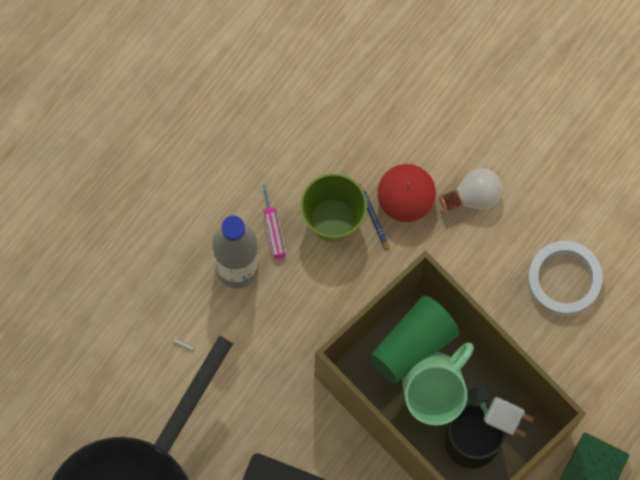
In camera coordinates, the bottle near (x=235, y=253) has a depth of 3.03 m.
In camera coordinates, the key near (x=479, y=397) has a depth of 3.06 m.
In camera coordinates, pixel (x=217, y=369) has a depth of 3.03 m.
In camera coordinates, the plug near (x=506, y=417) has a depth of 3.02 m.
In camera coordinates, the bulb near (x=474, y=191) has a depth of 3.17 m.
In camera coordinates, pixel (x=432, y=427) has a depth of 3.14 m.
